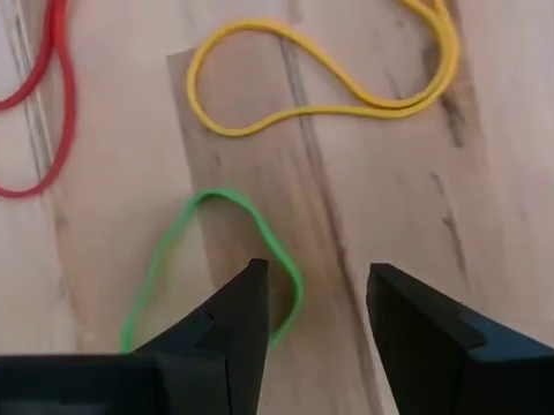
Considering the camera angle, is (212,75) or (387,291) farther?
(212,75)

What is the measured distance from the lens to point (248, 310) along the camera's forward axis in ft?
0.244

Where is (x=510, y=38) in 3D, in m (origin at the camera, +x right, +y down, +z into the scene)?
(0.065, -0.047, 0.101)

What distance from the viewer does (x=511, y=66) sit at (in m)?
0.102

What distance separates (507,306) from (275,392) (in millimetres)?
72

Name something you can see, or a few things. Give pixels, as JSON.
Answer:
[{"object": "green band", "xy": [171, 259]}]

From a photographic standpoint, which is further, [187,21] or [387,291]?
[187,21]

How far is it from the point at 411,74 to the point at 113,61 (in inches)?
3.60

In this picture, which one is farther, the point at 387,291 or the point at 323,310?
the point at 323,310

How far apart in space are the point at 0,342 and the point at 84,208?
0.182 feet

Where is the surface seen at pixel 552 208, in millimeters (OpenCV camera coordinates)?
(77, 0, 101)

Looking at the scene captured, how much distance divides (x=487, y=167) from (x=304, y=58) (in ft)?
0.201

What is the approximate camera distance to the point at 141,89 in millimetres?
118

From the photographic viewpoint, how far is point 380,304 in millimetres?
90

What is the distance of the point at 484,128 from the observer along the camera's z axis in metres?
0.103

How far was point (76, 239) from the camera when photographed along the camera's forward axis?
0.122 metres

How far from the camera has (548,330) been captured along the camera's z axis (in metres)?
0.101

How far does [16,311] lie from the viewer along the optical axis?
0.126 metres
